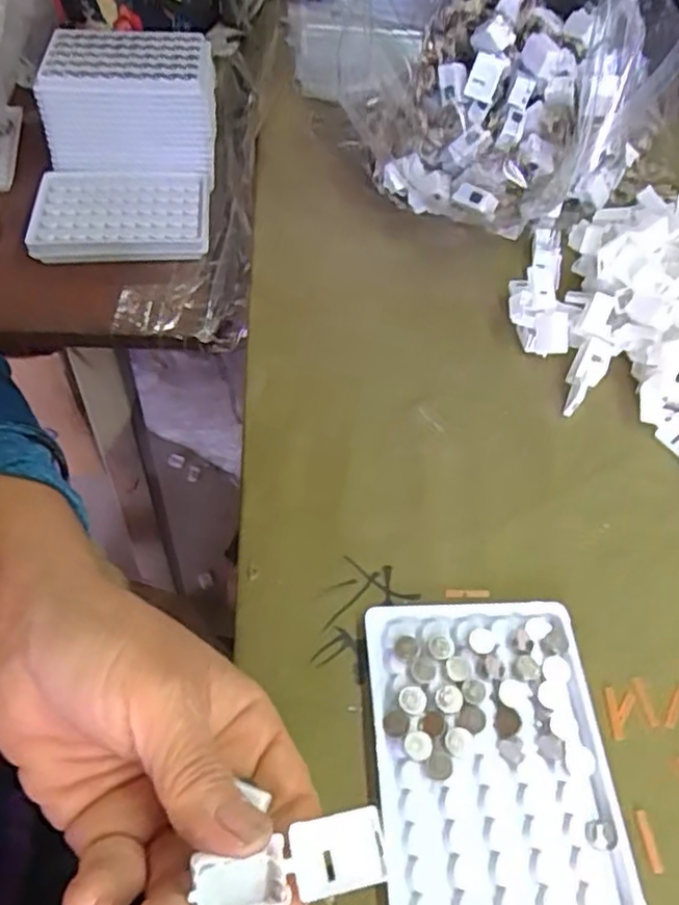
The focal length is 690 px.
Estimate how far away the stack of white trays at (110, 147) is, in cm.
53.8
